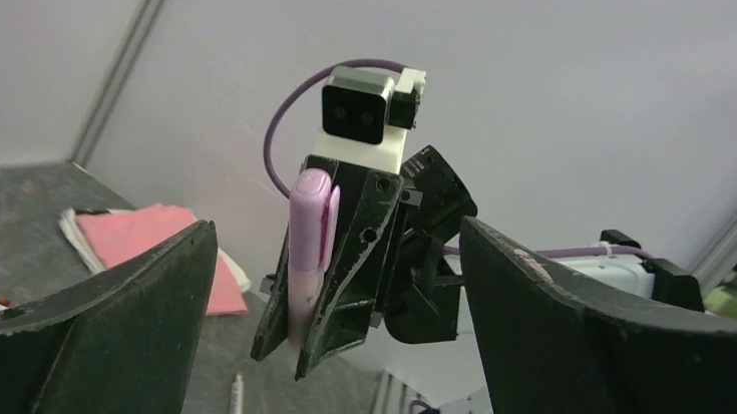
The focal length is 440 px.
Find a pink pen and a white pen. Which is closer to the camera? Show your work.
Pink pen: pixel (313, 197), depth ≈ 17.7 cm
White pen: pixel (237, 394), depth ≈ 54.0 cm
Depths: 17.7 < 54.0
Answer: pink pen
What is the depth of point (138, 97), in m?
0.838
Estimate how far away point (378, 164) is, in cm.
28.1
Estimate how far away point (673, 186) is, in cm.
65.5
